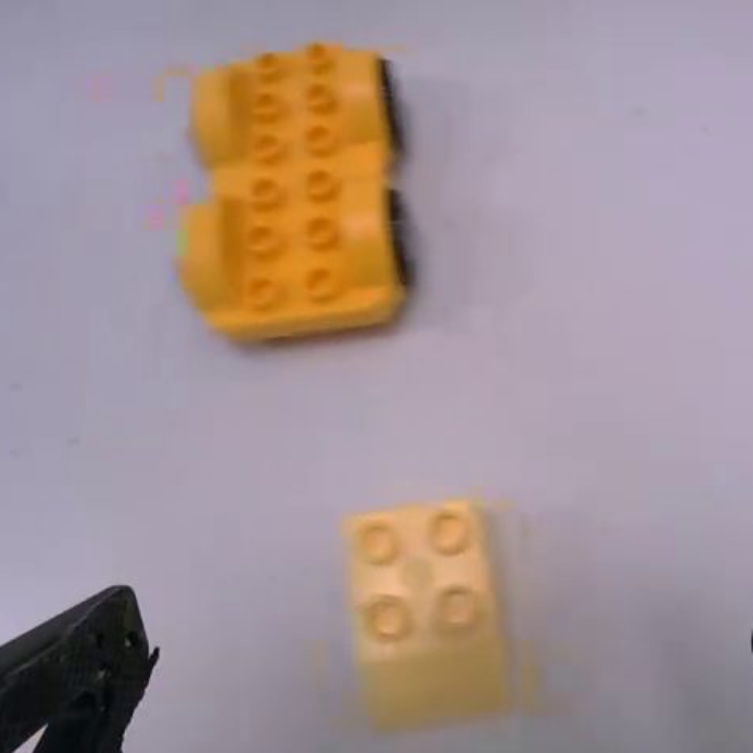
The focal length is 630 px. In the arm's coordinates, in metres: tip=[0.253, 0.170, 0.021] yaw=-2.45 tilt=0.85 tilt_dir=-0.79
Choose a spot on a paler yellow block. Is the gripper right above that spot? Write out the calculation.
Paler yellow block: at (429, 640)
Spot straight below the gripper: (472, 628)
Error right in the image: about -0.010 m
Error up in the image: about -0.002 m
Image right, in the arm's axes = (cos(yaw), sin(yaw)) = (cos(-2.45), sin(-2.45)) = (-0.770, -0.638)
Image up, in the arm's axes = (-sin(yaw), cos(yaw)) = (0.638, -0.770)
Move = error right * image right + error up * image up = -0.010 * (-0.770, -0.638) + (-0.002) * (0.638, -0.770) = (0.006, 0.008) m
New position = tip + move = (0.253, 0.170) + (0.006, 0.008) = (0.259, 0.178) m
Length of the move = sqrt(0.006^2 + 0.008^2) = 0.010 m
Lined up (within 0.02 m)? 0.010 < 0.02, so yes
